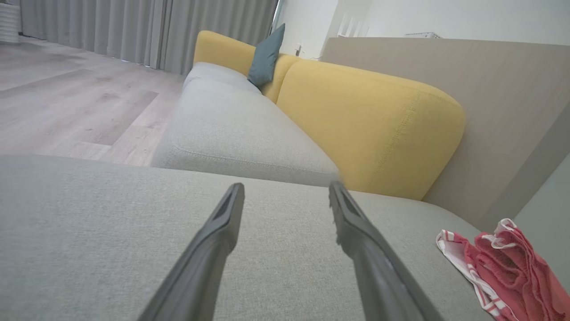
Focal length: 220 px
Prompt: What distance is the teal pillow at (266,55) from the camera at in metres?
Response: approximately 1.721 m

Prompt: Could you estimate how far the garment at (512,263) is from the camera in metres?
Response: approximately 0.301 m

Prompt: Of the two, the spot at pixel (221,76) and the beige panel at (490,111), which one is farther back?
Response: the spot at pixel (221,76)

Prompt: Depth reading at the spot at pixel (62,192) in metres?
Response: approximately 0.252 m

Prompt: need distance the beige panel at (490,111) to the garment at (512,263)
Measure in metres.
Response: approximately 0.592 m

Prompt: What depth would a depth sensor at the camera report for the spot at pixel (438,96) in metres?
Response: approximately 0.627 m

Prompt: What's the camera depth reading for the spot at pixel (310,134) in metres?
Response: approximately 1.055 m

